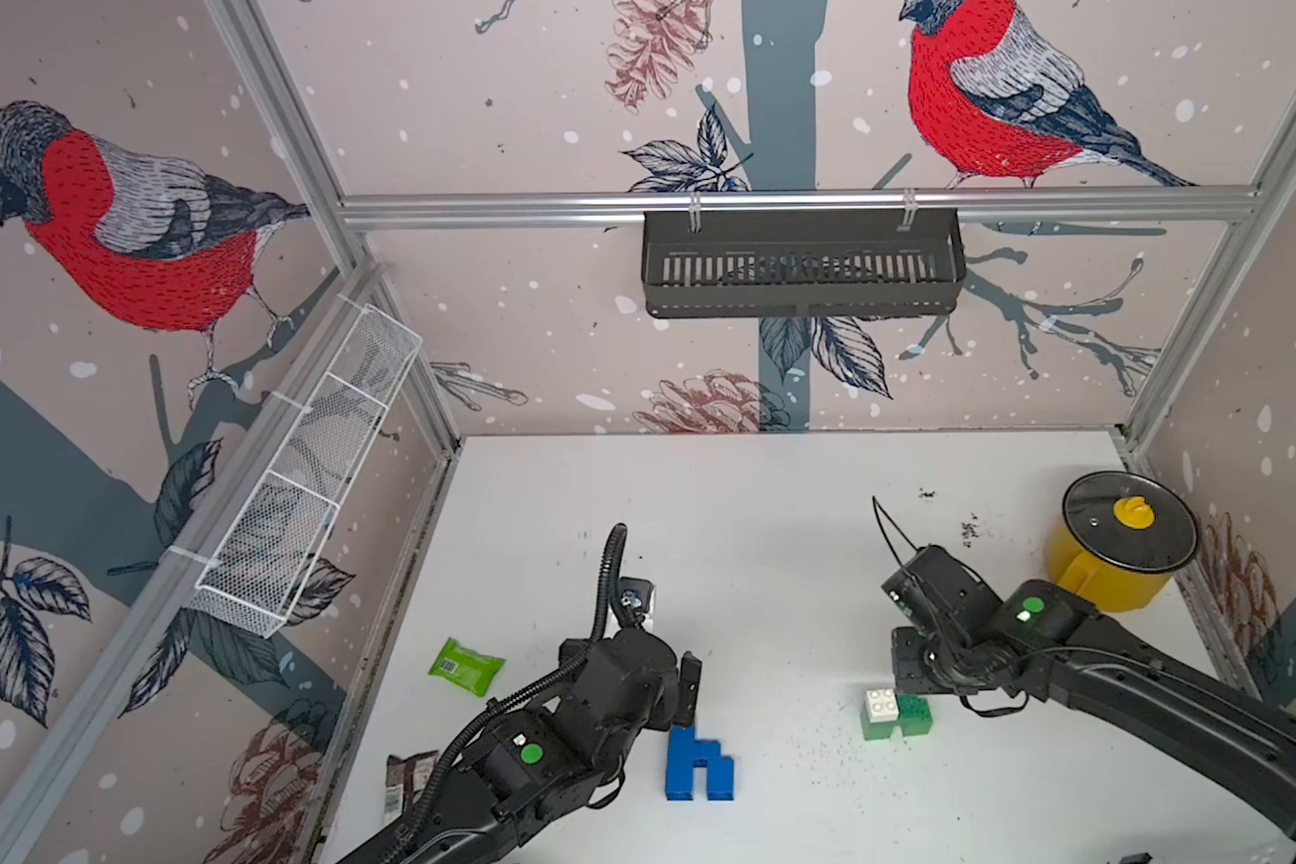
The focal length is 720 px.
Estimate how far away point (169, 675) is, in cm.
70.2
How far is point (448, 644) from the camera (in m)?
0.973
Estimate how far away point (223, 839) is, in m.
0.767
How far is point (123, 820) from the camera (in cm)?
64.9
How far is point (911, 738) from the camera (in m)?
0.892
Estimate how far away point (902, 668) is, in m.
0.715
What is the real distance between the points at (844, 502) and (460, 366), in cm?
65.6
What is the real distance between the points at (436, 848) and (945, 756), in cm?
61.2
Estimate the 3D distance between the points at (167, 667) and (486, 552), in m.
0.426
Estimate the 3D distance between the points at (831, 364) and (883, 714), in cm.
58.0
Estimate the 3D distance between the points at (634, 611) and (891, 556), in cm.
23.5
